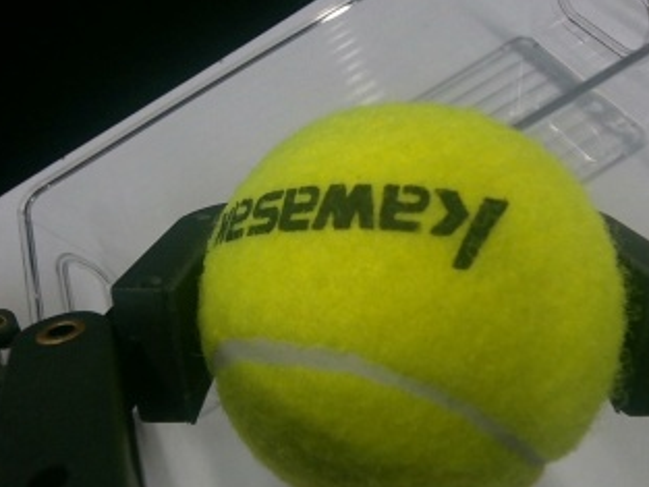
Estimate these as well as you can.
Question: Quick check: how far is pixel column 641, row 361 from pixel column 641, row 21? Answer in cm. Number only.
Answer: 23.8

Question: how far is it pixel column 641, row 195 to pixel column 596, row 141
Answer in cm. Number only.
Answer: 3.3

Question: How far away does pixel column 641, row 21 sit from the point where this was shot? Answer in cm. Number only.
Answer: 22.7

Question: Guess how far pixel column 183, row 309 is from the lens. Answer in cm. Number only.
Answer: 7.7

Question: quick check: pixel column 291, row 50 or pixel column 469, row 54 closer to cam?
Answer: pixel column 291, row 50

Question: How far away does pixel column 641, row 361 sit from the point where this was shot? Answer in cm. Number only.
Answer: 7.1

